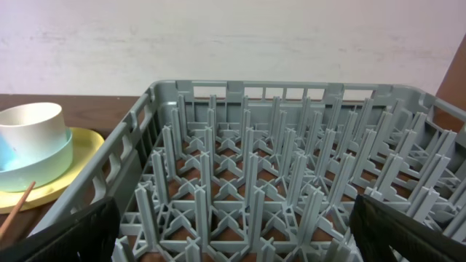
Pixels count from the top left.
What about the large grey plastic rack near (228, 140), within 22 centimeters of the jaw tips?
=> no
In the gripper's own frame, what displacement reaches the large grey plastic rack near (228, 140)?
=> 0.5 centimeters left / 11.8 centimeters down / 29.8 centimeters forward
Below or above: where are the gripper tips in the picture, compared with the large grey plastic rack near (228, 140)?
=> below
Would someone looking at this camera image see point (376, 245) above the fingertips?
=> no
